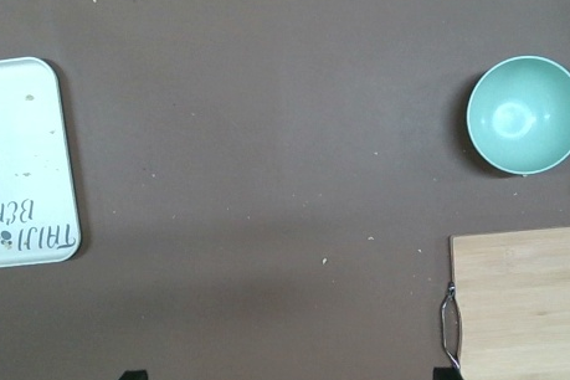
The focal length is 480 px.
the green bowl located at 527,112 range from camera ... 58.3 centimetres.
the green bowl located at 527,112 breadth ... 13.1 centimetres.
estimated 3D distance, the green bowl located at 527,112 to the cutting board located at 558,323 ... 26.8 centimetres.
